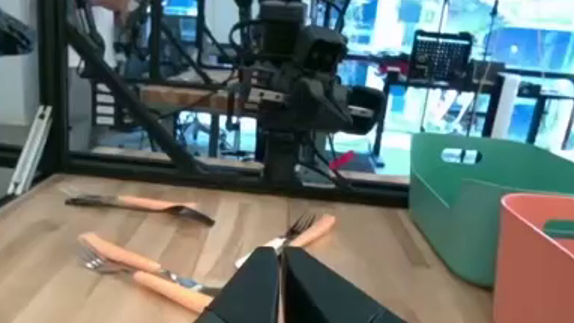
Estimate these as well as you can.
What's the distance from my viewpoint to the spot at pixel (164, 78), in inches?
86 inches

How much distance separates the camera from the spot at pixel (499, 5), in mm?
4030 millimetres

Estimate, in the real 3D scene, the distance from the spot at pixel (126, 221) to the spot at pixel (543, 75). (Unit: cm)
422 centimetres

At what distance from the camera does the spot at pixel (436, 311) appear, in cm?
47 centimetres

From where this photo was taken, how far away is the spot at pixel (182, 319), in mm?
412 millimetres

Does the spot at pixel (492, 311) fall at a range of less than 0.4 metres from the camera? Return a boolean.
false

